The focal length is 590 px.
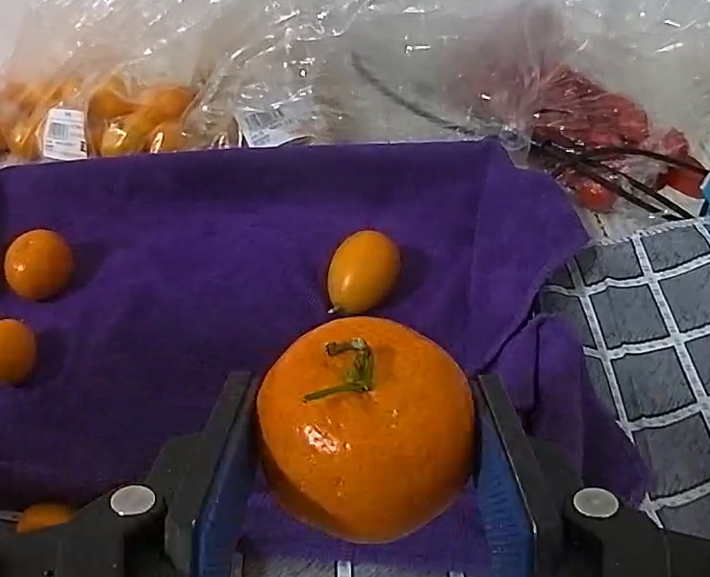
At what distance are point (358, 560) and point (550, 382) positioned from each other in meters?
0.101

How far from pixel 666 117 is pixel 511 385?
24.0 cm

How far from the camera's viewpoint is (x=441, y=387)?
104mm

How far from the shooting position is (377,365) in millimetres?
104

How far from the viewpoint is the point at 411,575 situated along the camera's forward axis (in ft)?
0.666

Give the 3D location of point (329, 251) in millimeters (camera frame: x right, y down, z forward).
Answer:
(-13, -19, 314)

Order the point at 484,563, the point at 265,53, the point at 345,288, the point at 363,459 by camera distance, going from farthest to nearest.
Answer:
the point at 265,53 → the point at 345,288 → the point at 484,563 → the point at 363,459

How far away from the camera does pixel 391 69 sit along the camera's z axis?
0.315 metres

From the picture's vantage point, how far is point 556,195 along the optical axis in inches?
11.55

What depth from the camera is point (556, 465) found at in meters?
0.087

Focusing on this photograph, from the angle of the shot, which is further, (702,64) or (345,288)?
(702,64)

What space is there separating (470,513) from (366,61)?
0.240 m

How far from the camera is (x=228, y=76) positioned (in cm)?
34.4

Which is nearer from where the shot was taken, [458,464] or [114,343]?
[458,464]

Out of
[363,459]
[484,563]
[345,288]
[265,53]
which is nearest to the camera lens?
[363,459]

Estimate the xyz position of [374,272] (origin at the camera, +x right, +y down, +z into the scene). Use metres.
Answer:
(0.009, -0.007, 0.274)

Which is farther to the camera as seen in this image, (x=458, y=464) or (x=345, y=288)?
(x=345, y=288)

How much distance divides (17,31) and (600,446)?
52.5cm

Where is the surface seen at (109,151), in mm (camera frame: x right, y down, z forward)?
(-164, -89, 363)

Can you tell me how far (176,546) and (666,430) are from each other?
0.229m

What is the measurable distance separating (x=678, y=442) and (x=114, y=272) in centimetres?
30.2

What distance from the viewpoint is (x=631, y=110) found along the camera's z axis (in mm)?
344

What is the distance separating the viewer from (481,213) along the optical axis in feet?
0.990
